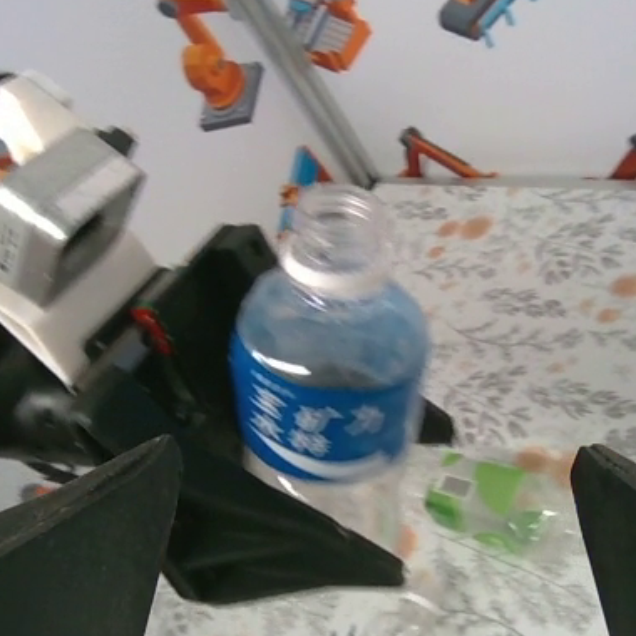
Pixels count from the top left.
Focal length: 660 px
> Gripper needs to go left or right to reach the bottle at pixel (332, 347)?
To bring the tool in line with the bottle at pixel (332, 347), nudge it left.
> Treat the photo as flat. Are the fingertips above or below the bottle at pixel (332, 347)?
The fingertips appear below the bottle at pixel (332, 347) in the photo.
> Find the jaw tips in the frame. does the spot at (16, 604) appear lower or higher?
The spot at (16, 604) is lower in the frame.
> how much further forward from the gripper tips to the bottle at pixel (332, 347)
The bottle at pixel (332, 347) lies ahead of the gripper tips, along the gripper axis, by 46 millimeters.
